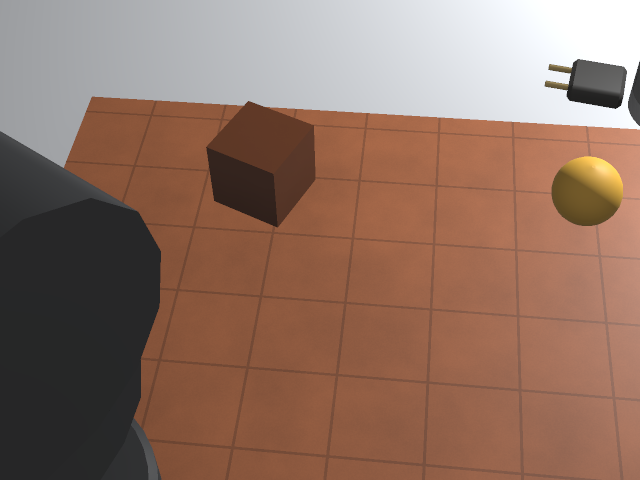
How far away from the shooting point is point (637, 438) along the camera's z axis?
20.18 inches

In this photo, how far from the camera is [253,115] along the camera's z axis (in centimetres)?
61.1

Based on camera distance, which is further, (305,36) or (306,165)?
(305,36)

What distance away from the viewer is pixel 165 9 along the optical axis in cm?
76.9

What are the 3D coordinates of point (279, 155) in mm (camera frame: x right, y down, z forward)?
(-24, -51, 587)

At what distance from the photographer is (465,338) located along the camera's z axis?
556 mm

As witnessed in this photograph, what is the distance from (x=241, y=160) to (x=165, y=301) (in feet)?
0.31

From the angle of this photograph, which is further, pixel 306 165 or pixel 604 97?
pixel 604 97

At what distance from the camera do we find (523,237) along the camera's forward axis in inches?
23.81

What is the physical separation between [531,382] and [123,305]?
312 millimetres

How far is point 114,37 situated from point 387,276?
31.1 cm

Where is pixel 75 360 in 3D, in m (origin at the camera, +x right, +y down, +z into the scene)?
(-0.070, 0.034, 0.277)

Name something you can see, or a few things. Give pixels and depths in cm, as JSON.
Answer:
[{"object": "charger", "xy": [592, 83], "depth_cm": 68.0}, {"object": "block", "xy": [262, 163], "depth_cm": 58.3}]

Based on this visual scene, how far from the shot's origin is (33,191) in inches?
9.63

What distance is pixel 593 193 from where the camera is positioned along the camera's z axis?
0.58 metres

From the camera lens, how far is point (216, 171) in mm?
606

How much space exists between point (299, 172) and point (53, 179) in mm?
365

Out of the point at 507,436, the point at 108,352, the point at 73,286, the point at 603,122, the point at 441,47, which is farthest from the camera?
the point at 441,47
